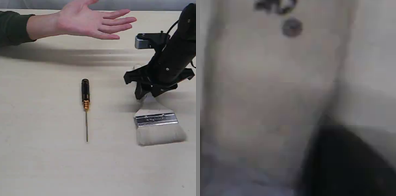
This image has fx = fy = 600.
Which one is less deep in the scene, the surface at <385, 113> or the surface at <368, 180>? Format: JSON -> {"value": "surface at <368, 180>"}
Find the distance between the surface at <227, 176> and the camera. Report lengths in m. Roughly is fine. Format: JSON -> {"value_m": 0.11}
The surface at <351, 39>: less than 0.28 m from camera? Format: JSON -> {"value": true}
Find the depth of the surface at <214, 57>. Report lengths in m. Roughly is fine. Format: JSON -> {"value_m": 0.11}
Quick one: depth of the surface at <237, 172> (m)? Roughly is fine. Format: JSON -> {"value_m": 0.11}
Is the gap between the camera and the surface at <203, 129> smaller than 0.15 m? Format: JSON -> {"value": true}
